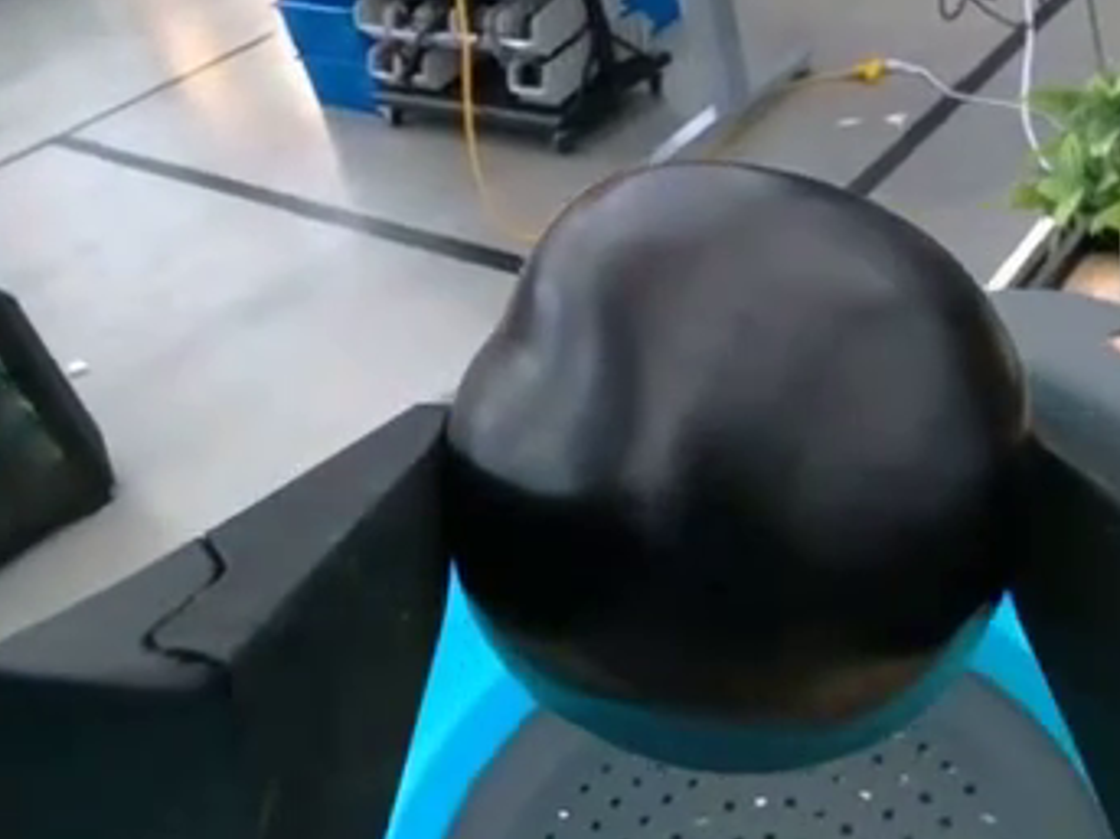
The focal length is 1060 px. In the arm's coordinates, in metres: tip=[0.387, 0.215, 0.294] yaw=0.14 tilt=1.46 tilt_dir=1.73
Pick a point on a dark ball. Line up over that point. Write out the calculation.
Dark ball: at (729, 465)
Going straight down, the gripper lands at: (730, 463)
Error right in the picture ≈ 0.000 m
Error up in the picture ≈ -0.020 m
Picture right, in the arm's axes = (cos(yaw), sin(yaw)) = (cos(0.14), sin(0.14)) = (0.990, 0.140)
Picture up, in the arm's axes = (-sin(yaw), cos(yaw)) = (-0.140, 0.990)
Move = error right × picture right + error up × picture up = 0.000 × (0.990, 0.140) + (-0.020) × (-0.140, 0.990) = (0.003, -0.020) m
Target = tip + move = (0.387, 0.215) + (0.003, -0.020) = (0.390, 0.195) m
Distance to move = √(0.003² + (-0.020)²) = 0.02022 m
Already lined up (within 0.02 m)? 0.02022 ≥ 0.02, so no
